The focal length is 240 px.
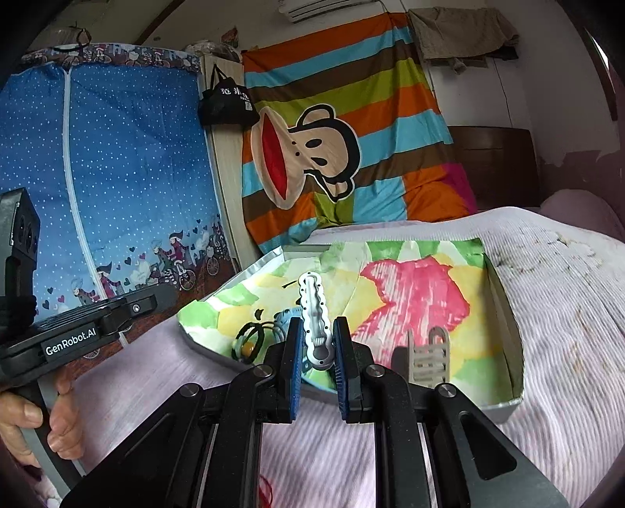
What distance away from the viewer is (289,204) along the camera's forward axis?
1272 mm

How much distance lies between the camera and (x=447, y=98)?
3.616ft

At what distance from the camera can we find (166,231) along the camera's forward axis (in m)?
0.857

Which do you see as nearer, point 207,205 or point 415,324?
point 415,324

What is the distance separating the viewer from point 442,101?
1127 mm

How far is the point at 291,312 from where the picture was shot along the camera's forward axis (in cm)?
23.0

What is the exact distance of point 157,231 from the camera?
814 millimetres

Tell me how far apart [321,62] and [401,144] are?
829mm

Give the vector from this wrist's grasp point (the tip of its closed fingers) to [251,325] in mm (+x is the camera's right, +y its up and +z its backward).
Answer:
(-67, -29, -112)

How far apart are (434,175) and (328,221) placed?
0.644 m

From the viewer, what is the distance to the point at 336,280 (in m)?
0.349

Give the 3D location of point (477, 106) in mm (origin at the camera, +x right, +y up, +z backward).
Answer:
(1047, 1004, -1022)

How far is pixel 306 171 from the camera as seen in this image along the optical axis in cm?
128.9

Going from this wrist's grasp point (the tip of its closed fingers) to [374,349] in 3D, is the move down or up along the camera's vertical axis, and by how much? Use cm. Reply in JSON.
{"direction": "down", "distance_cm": 4.6}

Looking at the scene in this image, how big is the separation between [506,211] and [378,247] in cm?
28.6

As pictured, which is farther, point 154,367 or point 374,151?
point 374,151

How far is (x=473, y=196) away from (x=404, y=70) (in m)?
0.902

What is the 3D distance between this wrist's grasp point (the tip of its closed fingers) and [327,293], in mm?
197

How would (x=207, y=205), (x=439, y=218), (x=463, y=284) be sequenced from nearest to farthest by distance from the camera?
1. (x=463, y=284)
2. (x=439, y=218)
3. (x=207, y=205)

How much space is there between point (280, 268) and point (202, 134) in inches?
42.74

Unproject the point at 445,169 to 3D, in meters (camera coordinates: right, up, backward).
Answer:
(0.724, 0.521, -1.110)

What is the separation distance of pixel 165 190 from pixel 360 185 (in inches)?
39.04

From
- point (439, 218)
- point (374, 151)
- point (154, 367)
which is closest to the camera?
point (154, 367)

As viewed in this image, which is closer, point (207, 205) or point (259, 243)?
point (207, 205)

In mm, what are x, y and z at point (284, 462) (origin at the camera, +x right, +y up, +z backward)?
(-20, -140, -125)

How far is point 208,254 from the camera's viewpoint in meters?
1.085

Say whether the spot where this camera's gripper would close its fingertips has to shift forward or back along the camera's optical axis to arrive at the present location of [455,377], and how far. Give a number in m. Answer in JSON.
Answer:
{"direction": "forward", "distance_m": 0.033}
